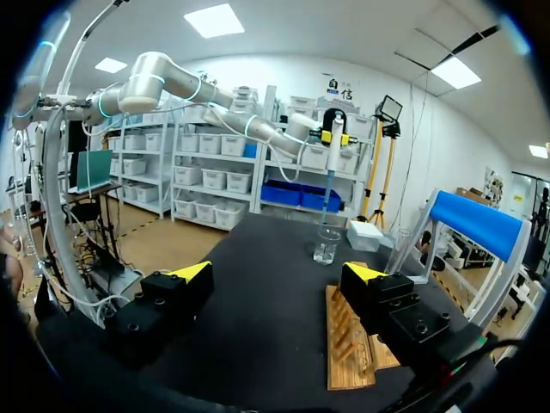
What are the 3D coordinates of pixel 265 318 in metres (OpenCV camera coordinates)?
(-0.023, 0.204, 0.267)

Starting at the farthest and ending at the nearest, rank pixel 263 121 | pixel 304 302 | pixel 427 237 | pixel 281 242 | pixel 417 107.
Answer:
1. pixel 417 107
2. pixel 427 237
3. pixel 263 121
4. pixel 281 242
5. pixel 304 302

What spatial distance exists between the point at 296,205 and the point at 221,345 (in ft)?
5.68

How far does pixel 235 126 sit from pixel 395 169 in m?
2.36

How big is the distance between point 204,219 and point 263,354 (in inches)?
84.05

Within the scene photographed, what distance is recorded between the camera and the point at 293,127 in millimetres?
631

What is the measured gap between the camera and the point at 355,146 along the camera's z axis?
161.9cm

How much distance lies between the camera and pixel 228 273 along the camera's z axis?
37.9 centimetres

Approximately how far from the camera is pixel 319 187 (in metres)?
2.39

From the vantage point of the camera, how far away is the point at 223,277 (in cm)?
36.2

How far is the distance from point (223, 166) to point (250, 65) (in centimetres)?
158.1

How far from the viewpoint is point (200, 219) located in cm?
213.4

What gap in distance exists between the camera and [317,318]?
27.7 cm

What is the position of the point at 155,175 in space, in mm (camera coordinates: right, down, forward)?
(-2019, -411, 2455)

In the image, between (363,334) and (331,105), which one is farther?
(331,105)

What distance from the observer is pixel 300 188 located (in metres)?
2.29

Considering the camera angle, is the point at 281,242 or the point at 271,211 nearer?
the point at 281,242

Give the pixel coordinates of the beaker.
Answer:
[326,246]
